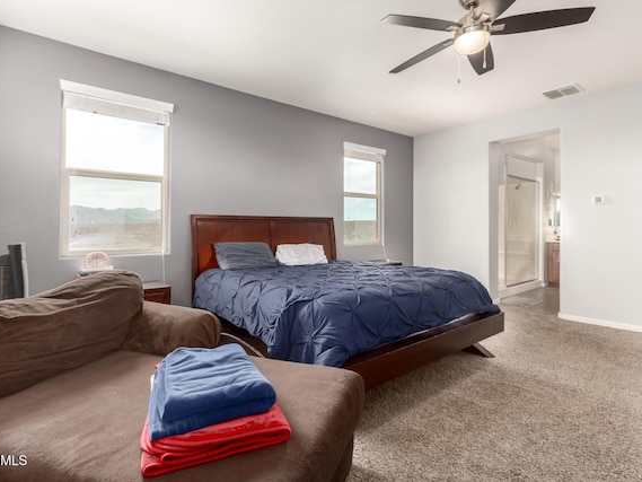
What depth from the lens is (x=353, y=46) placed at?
10.1 ft

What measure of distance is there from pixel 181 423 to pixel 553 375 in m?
2.87

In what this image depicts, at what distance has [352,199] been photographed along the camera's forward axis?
5.33 m

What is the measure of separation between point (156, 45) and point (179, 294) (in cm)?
238

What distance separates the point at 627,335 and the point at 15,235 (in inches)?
233

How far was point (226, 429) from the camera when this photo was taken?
2.91 ft

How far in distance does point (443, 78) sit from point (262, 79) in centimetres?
195

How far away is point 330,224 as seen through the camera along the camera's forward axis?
490 cm

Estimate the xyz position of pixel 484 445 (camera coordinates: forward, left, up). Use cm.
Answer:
(181, -84, -105)

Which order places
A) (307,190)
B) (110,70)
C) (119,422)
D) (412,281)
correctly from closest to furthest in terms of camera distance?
(119,422), (412,281), (110,70), (307,190)

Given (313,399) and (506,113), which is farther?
(506,113)

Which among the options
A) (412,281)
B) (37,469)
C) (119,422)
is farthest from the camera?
(412,281)

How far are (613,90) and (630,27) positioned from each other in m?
1.54

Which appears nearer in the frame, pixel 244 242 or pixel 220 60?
pixel 220 60

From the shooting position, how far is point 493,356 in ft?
10.2

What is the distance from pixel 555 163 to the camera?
7.25 m

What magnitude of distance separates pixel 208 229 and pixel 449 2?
2.97 metres

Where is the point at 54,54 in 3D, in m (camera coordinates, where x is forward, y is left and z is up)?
(2.91, 2.31, 1.61)

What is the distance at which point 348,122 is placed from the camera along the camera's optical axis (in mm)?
5176

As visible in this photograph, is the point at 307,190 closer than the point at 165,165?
No

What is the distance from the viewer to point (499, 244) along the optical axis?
19.1 ft

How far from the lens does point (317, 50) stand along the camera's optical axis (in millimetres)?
3130

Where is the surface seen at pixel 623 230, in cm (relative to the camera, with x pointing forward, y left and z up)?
(403, -339, 11)
